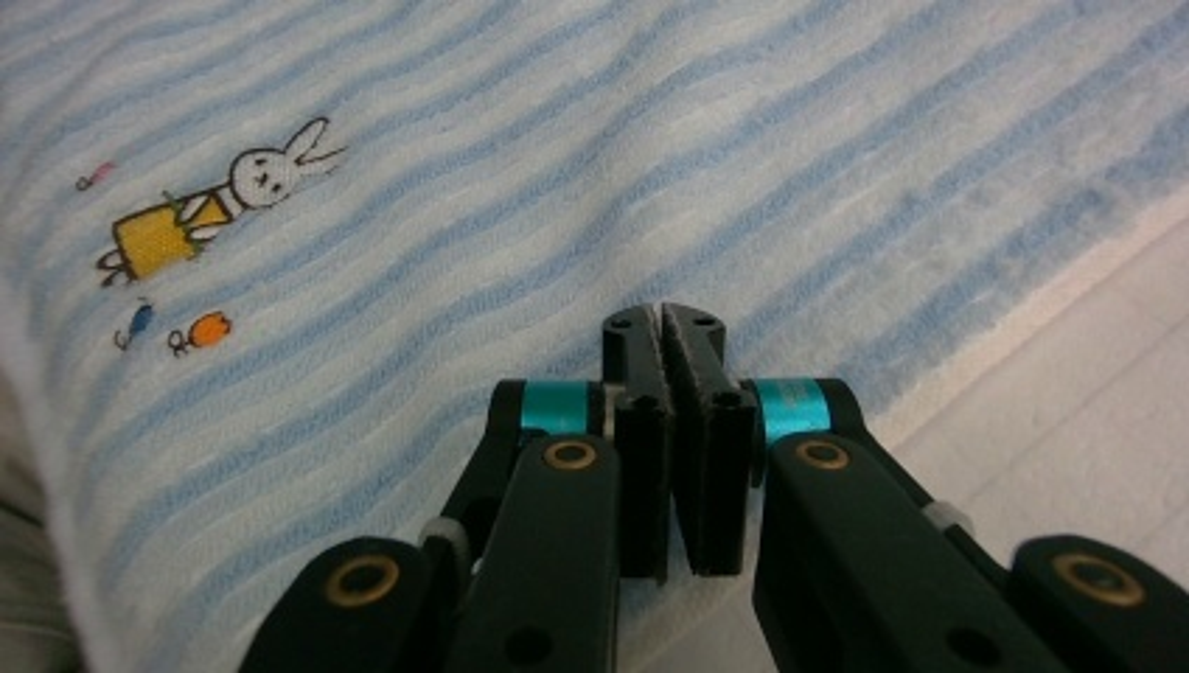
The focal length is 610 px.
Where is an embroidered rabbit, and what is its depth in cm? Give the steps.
Pixel: (164, 234)
Edge pixels: (100, 268), (312, 155)
Apparent size = √((312 − 100)² + (268 − 155)²) = 240 px
Actual size ≈ 5.5 cm
Depth = focal length × actual size / apparent size = 610 × 5.5 / 240 = 14.0 cm
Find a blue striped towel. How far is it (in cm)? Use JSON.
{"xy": [823, 169], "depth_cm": 13.2}
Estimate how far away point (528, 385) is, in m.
0.08
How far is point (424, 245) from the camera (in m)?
0.13
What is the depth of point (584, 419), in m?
0.08
